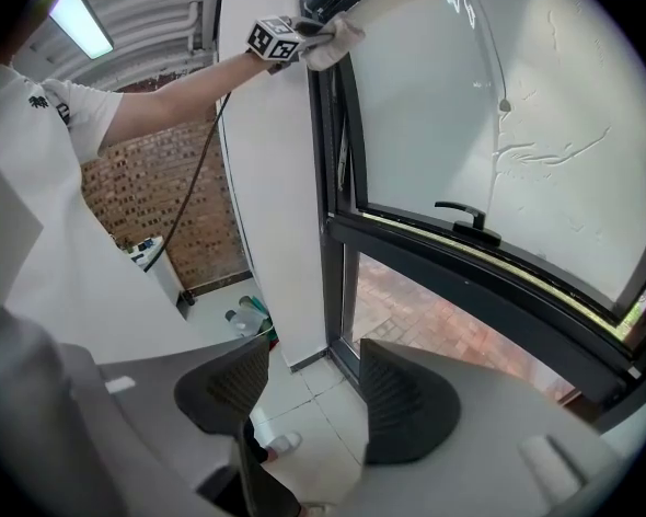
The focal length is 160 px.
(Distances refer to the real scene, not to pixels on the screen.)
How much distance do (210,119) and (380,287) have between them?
225.9 centimetres

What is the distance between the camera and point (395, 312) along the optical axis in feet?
4.42

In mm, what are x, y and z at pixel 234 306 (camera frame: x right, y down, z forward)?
(-822, 448, 1393)

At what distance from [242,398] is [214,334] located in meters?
1.44

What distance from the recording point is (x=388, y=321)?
1273 millimetres

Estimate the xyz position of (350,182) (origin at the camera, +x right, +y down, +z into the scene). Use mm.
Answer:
(96, -258, 530)

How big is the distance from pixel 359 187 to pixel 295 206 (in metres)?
0.22

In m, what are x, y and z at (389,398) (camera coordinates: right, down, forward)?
(0.033, 0.067, 0.063)

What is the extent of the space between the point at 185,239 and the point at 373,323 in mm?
1845

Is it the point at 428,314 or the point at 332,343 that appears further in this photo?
the point at 428,314

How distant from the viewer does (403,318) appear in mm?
1286

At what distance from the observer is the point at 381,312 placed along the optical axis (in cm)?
136.0

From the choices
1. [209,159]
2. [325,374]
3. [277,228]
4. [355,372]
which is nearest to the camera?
[277,228]

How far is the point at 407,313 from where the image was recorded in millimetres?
1318

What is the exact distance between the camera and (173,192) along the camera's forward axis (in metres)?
1.07

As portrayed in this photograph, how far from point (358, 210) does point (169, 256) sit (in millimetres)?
1725

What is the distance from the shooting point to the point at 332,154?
1.410 feet

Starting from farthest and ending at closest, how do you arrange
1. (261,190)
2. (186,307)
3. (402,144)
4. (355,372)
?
(186,307) > (355,372) > (261,190) > (402,144)

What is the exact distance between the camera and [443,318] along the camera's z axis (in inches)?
47.85

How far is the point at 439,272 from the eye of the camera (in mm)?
284

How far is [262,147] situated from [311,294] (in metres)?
0.59

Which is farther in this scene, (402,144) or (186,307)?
(186,307)

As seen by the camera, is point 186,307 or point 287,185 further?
point 186,307
